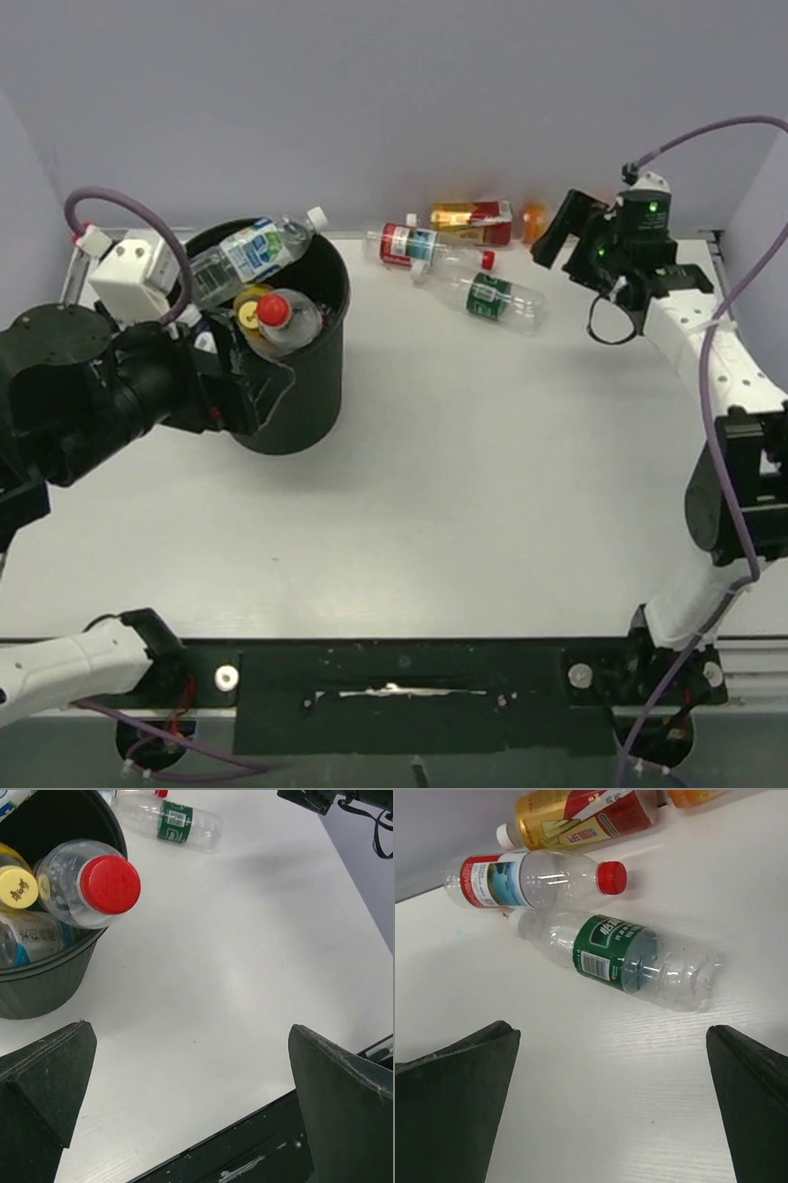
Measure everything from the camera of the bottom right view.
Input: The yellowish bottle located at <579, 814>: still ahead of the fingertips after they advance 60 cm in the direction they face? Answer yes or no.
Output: No.
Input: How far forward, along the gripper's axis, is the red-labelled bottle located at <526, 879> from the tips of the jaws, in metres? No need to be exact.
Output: 0.24 m ahead.
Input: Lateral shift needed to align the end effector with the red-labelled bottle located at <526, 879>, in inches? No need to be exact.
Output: 4 in left to line up with the red-labelled bottle located at <526, 879>.
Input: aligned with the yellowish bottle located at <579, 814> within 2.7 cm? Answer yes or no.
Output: No.
